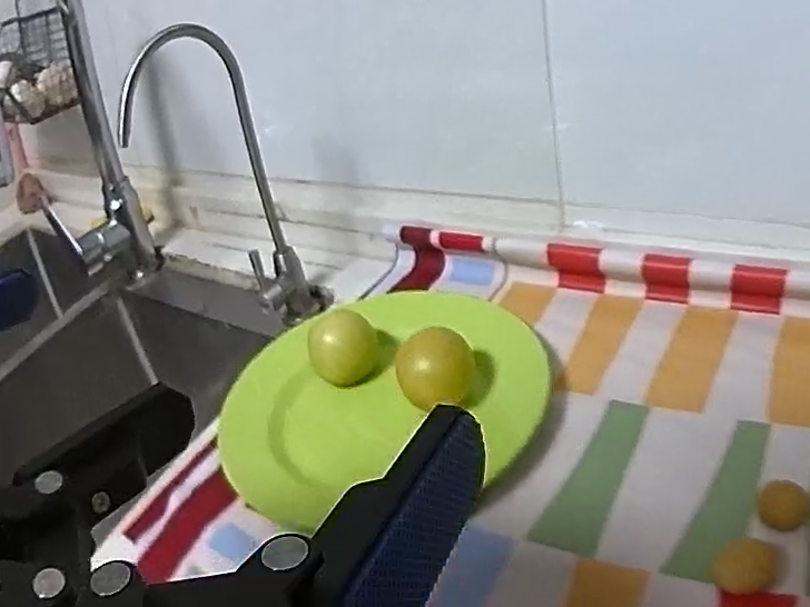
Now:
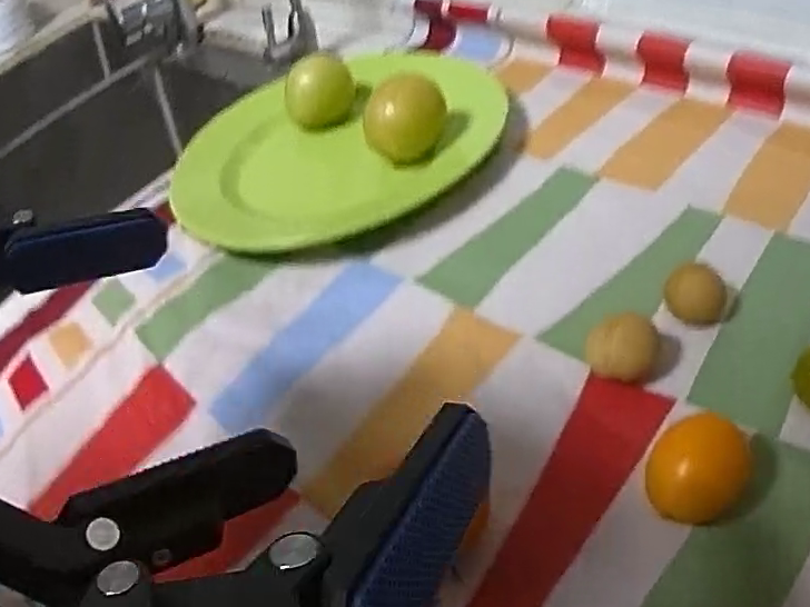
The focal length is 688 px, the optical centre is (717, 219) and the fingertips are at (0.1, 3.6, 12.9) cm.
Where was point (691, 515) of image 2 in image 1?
out of view
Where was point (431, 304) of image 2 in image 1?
[551, 558]
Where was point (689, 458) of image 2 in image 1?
out of view
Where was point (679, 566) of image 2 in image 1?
out of view
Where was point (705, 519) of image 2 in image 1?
out of view
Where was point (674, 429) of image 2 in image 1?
out of view
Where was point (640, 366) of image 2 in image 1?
[765, 579]
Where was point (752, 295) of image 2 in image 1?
out of view
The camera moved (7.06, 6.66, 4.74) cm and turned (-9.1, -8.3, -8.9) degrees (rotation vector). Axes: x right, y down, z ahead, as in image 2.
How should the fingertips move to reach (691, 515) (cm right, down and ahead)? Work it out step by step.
Match in image 1: out of view, so can't triangulate
Estimated depth ≈ 20.0 cm
Right of the camera ≈ -0.8 cm
Down from the camera ≈ 9.2 cm
From the fingertips = (right, down, depth) − fingertips = (-0.8, 9.2, 20.0) − (0.1, 3.6, 12.9) = (-0.9, 5.6, 7.1) cm
Between the fingers? no
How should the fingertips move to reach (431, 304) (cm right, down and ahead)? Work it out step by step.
Match in image 1: (551, 558)
Lens distortion: significant, but it mostly cancels in the depth
Without the rotation = (551, 558) rotated by (9.1, 8.3, 8.9) degrees = (622, 405)
Parallax in x = 622 − 431 = 191 px
Pixels from centre = 622 − 717 = -95 px
Depth = (focal length × move right − pixels from centre × move ahead) ÷ parallax = (688 × 7.06 − (-95) × 4.74) ÷ 191 = (4857.28 − (-450.3)) ÷ 191 = 5307.58 ÷ 191 = 27.8 cm
Right of the camera ≈ -12.4 cm
Down from the camera ≈ 3.7 cm
From the fingertips = (right, down, depth) − fingertips = (-12.4, 3.7, 27.8) − (0.1, 3.6, 12.9) = (-12.5, 0.1, 14.9) cm
Between the fingers? no
